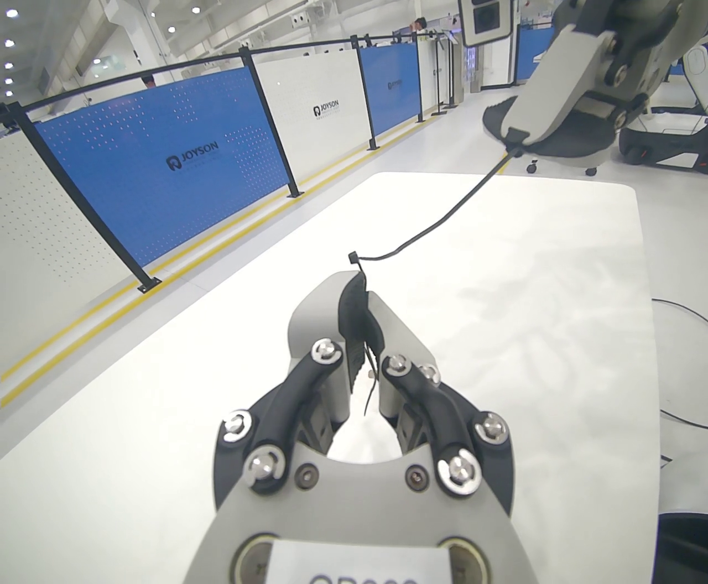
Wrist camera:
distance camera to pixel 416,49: 335.6 centimetres
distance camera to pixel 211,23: 405.8 centimetres
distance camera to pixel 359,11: 409.5 centimetres
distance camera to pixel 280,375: 31.1 centimetres
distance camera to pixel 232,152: 193.7 centimetres
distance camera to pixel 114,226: 151.2 centimetres
